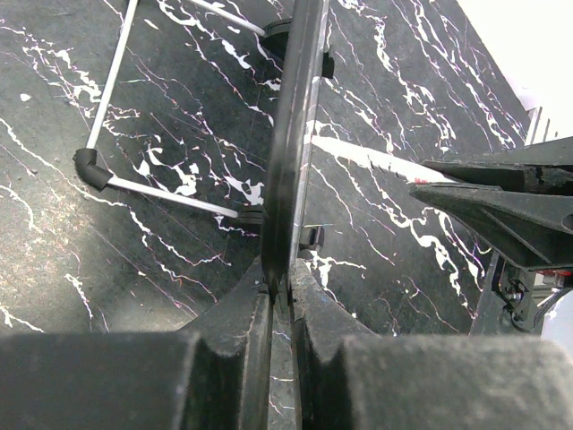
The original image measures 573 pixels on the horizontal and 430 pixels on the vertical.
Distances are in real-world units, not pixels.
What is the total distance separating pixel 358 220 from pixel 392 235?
4.5cm

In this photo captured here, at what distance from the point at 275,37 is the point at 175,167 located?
0.15m

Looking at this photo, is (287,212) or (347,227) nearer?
(287,212)

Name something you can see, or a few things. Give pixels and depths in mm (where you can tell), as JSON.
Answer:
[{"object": "whiteboard", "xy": [294, 134], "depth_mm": 94}, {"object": "thin grey wire stand", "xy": [101, 111]}]

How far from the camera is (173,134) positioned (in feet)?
0.86

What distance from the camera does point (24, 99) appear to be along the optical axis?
0.709 ft

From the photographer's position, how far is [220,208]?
271 mm

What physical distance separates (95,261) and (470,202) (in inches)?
8.13

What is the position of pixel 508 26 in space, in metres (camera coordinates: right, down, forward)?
(0.337, -0.285, 0.582)

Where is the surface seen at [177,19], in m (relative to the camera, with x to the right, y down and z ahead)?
(-0.080, -0.144, 0.285)

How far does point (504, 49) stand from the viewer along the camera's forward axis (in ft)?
1.99

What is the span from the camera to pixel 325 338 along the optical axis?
71 mm

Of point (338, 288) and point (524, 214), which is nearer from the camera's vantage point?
point (524, 214)

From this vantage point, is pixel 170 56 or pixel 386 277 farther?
pixel 386 277

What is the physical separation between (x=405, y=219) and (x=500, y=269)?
174 mm

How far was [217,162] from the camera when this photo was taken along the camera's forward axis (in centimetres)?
27.8

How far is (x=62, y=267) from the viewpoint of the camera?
0.21m

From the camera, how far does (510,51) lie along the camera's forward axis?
1.981 ft
